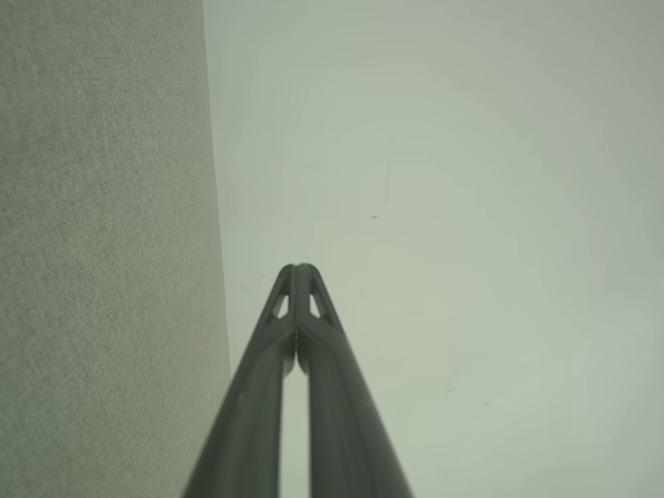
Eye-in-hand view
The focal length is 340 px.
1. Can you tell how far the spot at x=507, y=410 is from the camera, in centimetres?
The camera is 80.7 cm from the spot at x=507, y=410.
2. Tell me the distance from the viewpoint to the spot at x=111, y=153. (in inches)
Depth: 5.5 in.
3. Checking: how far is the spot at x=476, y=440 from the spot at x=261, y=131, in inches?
My estimate is 33.0 in.
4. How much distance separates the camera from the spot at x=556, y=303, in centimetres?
Looks like 67.4 cm.
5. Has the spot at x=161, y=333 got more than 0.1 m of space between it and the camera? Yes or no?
Yes.
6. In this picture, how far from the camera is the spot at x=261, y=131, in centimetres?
It's about 53.1 cm away.
